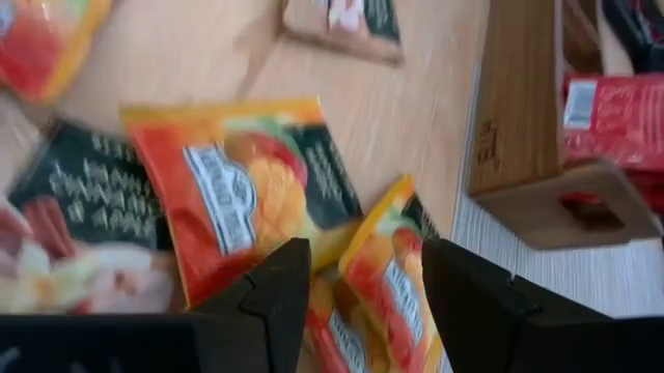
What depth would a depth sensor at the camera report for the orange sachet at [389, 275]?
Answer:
13.0cm.
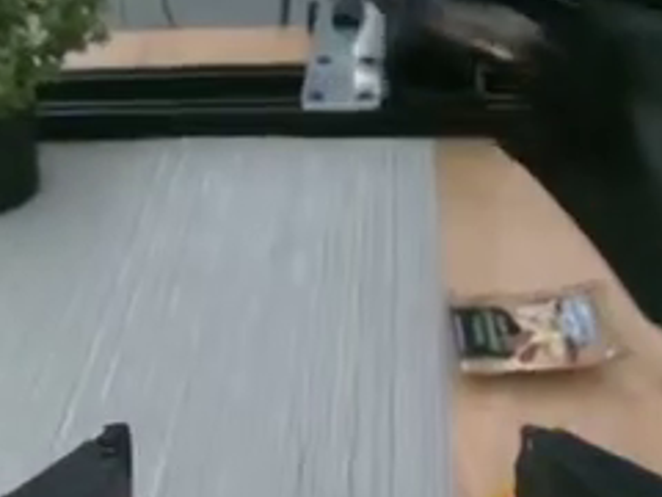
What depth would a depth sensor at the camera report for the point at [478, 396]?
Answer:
40.4cm.
